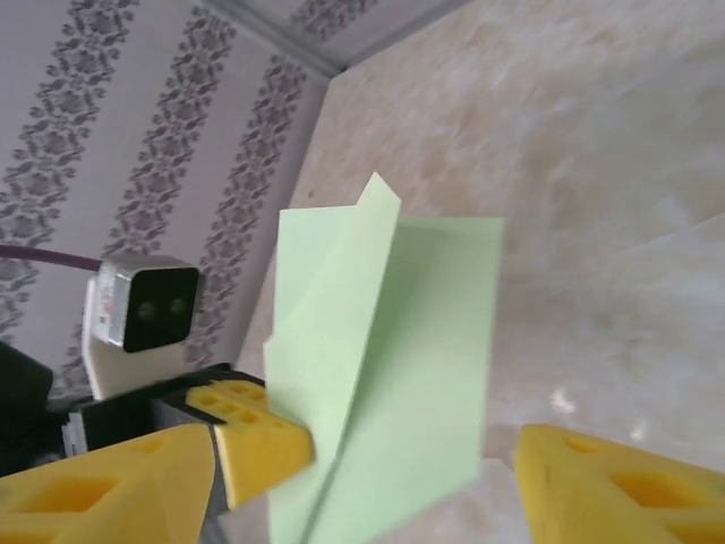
Q: How far does the camera sit from the spot at pixel (x=629, y=305)?
A: ~260 millimetres
Q: Which of the spot at pixel (x=544, y=372) or the paper at (x=385, y=374) is the shorter distance from the camera?
A: The paper at (x=385, y=374)
Q: What's the depth of the spot at pixel (x=284, y=152) in this frame?
A: ~737 millimetres
Q: Range to the spot at pixel (x=325, y=198)?
A: ~630 millimetres
